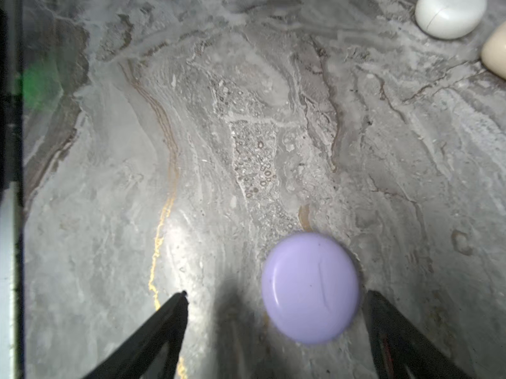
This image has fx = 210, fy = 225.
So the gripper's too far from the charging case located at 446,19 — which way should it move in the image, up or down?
up
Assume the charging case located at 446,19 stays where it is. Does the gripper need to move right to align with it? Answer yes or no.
Yes.
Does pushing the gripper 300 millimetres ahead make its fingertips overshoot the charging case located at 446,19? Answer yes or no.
Yes.
